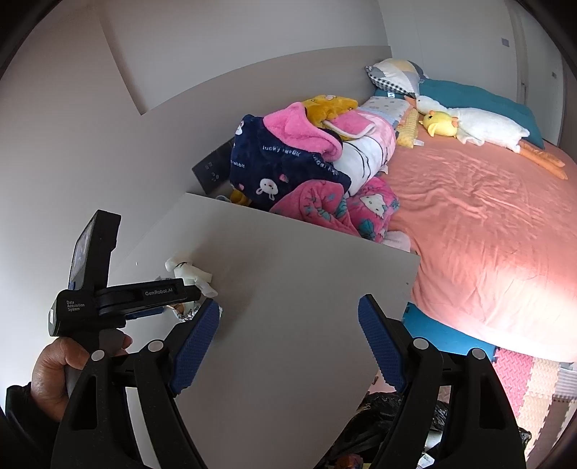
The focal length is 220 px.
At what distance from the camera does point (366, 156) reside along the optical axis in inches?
22.75

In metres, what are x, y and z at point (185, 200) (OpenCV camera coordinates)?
(-0.231, -0.095, 0.453)

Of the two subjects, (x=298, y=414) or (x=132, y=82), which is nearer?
(x=298, y=414)

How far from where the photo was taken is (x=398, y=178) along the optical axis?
717 mm

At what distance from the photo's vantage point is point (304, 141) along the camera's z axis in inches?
16.34

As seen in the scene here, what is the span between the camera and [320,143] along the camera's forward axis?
1.331 ft

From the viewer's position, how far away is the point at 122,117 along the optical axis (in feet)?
0.95

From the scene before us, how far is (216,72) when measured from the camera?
16.42 inches

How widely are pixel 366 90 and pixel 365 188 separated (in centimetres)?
110.6

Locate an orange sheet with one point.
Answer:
(486, 235)

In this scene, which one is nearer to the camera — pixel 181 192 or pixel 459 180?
pixel 181 192

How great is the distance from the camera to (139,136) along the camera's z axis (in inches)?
13.38

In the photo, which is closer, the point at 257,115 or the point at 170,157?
the point at 170,157

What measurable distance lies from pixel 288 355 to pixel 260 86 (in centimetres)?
68.1

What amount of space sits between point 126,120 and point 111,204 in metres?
0.17

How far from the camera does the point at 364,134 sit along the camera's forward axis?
61.1 centimetres

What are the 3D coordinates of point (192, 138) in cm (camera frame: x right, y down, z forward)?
(-22.7, -24.5, 44.6)

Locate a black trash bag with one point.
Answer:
(379, 414)

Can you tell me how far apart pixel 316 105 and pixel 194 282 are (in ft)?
1.82
